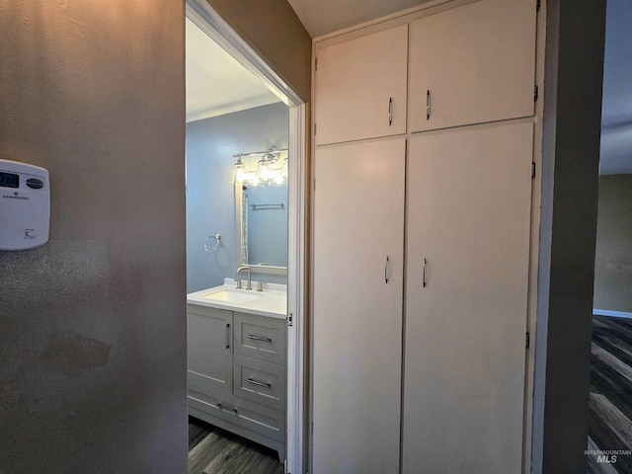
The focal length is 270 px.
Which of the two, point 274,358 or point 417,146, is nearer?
point 417,146

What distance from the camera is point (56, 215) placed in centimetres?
48

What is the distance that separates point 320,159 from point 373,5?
735mm

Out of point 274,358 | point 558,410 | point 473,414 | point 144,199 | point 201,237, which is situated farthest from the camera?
point 201,237

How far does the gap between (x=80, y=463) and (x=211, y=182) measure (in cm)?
223

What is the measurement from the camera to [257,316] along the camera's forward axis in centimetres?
175

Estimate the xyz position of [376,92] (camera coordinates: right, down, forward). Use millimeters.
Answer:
(302, -720, 1352)

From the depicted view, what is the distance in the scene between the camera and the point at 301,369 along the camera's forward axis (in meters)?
1.52

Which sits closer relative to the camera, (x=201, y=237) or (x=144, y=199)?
(x=144, y=199)

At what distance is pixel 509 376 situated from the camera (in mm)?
1150

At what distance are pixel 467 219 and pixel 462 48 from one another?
75 cm

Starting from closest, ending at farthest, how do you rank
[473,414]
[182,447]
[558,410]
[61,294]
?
[61,294] → [182,447] → [558,410] → [473,414]

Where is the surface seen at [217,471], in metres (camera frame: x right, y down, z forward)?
(-0.59, 1.41, 1.64)

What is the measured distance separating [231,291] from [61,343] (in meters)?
1.89

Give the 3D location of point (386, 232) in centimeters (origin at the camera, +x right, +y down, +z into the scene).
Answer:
(35, -2, 134)

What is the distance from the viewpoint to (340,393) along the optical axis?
1459 millimetres

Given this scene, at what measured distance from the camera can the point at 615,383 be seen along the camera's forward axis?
263cm

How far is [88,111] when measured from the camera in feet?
1.70

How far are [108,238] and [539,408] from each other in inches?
60.8

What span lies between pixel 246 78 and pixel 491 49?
1489 millimetres

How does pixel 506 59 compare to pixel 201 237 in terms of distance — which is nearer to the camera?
pixel 506 59

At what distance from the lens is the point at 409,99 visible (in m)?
1.29

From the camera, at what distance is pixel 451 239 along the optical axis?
4.02 ft
